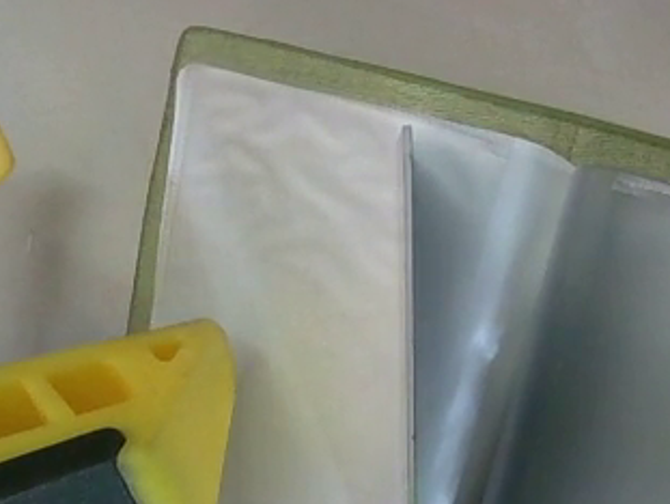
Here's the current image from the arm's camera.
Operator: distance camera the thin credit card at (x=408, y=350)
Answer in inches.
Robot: The depth is 5.4in.
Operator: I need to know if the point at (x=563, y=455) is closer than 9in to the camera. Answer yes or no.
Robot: yes
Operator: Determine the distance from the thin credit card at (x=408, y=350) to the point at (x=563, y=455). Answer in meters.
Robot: Estimated: 0.031m.
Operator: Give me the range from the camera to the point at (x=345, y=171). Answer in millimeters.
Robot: Somewhere near 144mm.
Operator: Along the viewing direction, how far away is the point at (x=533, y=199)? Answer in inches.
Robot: 5.1in from the camera.
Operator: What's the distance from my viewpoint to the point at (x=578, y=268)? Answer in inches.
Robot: Somewhere near 5.2in.
